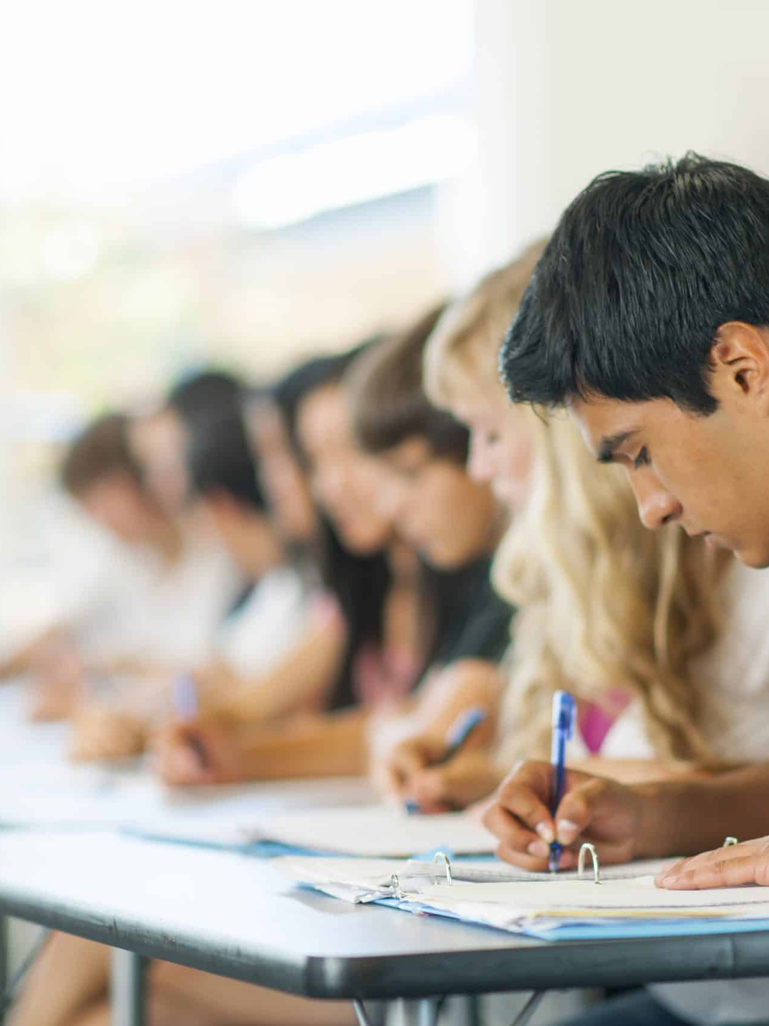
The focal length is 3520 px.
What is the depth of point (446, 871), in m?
2.421
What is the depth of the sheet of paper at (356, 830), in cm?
270.7
